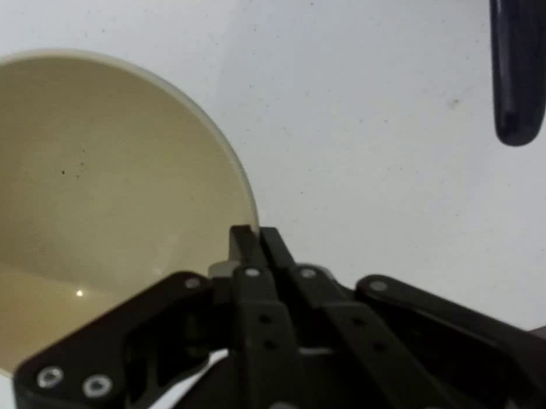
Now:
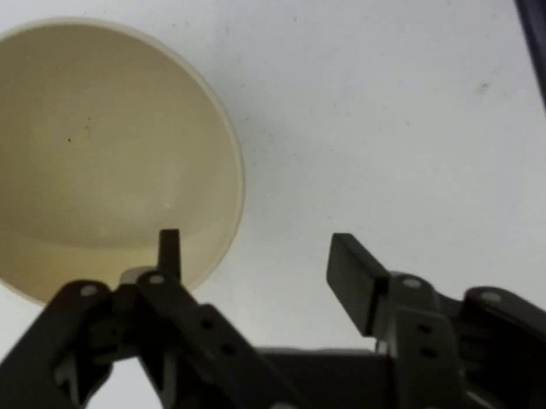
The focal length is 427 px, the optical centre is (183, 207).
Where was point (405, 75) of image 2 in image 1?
[394, 77]
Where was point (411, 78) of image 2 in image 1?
[399, 81]
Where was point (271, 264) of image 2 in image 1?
hidden
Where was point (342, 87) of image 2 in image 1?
[339, 76]
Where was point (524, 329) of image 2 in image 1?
on the gripper
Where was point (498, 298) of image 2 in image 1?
on the gripper
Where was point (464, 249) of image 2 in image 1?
[410, 244]
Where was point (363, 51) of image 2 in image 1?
[364, 47]
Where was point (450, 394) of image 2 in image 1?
on the gripper
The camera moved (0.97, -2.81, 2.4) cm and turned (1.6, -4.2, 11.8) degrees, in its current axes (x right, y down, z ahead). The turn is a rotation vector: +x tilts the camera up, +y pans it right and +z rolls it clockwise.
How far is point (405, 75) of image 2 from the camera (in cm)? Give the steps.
In image 1: (394, 77)
Lens distortion: small
With the camera's turn undone = (394, 77) rotated by (-1.6, 4.2, -11.8) degrees = (401, 41)
Shift in y = 41 - 75 = -34 px
Pixels from centre = 41 - 207 = -166 px
Depth = (focal length * move down - pixels from centre * move ahead) / shift = (427 * (-2.81) - (-166) * 2.4) / (-34) = (-1199.87 - (-398.4)) / (-34) = -801.47 / (-34) = 23.6 cm
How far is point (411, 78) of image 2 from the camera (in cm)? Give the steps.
In image 1: (399, 81)
Lens distortion: small
With the camera's turn undone = (399, 81) rotated by (-1.6, 4.2, -11.8) degrees = (407, 43)
Shift in y = 43 - 78 = -35 px
Pixels from centre = 43 - 207 = -164 px
Depth = (focal length * move down - pixels from centre * move ahead) / shift = (427 * (-2.81) - (-164) * 2.4) / (-35) = (-1199.87 - (-393.6)) / (-35) = -806.27 / (-35) = 23.0 cm
